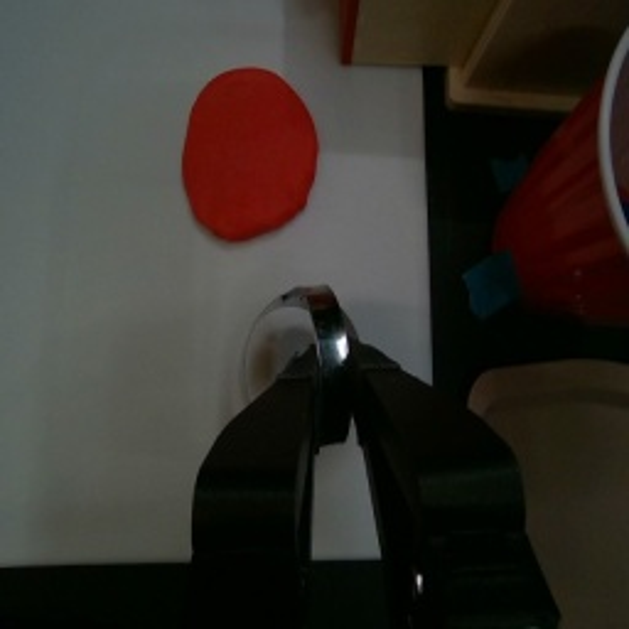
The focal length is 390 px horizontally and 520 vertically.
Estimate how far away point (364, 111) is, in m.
0.24
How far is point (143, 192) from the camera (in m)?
0.23
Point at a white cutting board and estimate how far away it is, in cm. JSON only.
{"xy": [99, 372], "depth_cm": 21.9}
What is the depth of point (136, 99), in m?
0.24
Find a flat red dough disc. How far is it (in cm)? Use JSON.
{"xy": [249, 153], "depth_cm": 22.6}
